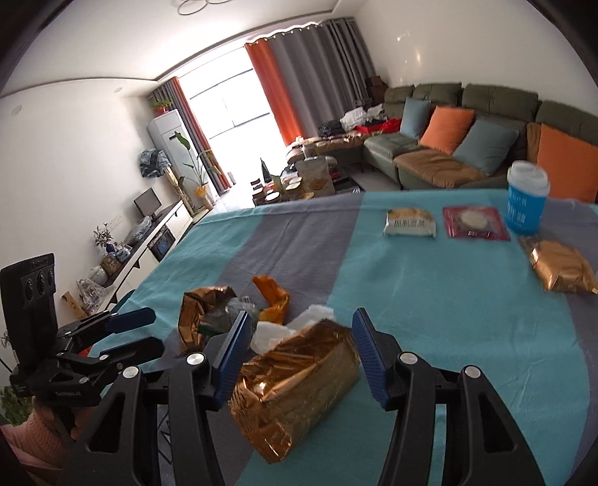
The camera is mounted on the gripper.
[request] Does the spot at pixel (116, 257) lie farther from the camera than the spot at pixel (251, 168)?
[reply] no
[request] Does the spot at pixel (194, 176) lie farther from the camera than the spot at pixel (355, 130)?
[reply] yes
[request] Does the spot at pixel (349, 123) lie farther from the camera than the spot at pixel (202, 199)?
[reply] no
